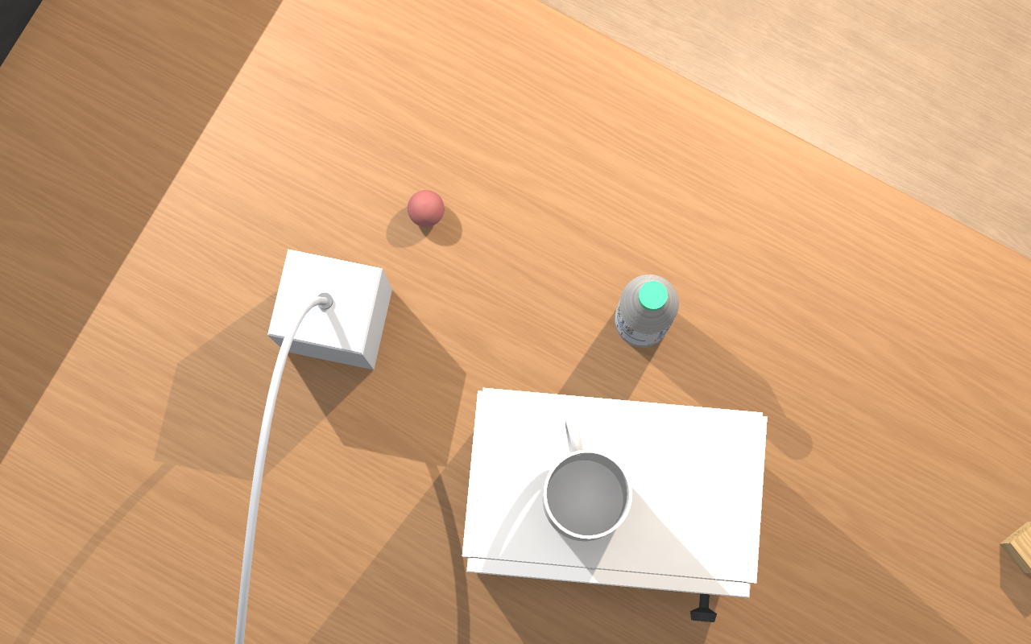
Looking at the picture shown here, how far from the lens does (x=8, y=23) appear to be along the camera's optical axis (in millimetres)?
1806

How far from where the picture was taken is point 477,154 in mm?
1818

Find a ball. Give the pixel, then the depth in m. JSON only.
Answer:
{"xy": [425, 208], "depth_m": 1.765}

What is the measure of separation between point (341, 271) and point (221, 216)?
21.9 centimetres

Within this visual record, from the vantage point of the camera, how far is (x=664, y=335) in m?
1.764

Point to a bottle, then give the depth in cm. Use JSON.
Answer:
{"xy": [646, 310], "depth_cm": 164.2}

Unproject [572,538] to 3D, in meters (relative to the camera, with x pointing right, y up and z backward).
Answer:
(0.054, -0.207, -1.480)

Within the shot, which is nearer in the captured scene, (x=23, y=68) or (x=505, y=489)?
(x=505, y=489)

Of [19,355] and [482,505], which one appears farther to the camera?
[19,355]

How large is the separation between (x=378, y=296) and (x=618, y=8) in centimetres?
103.9

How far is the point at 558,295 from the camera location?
179.0cm

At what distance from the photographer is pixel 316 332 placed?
165.9 cm

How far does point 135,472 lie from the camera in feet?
5.777

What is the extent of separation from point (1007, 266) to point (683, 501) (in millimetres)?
552

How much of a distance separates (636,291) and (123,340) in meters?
0.598

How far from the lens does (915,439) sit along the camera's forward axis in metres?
1.760

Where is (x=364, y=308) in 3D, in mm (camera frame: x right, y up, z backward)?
(-162, 14, -1663)

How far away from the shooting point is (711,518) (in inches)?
59.00

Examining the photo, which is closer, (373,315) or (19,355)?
(373,315)
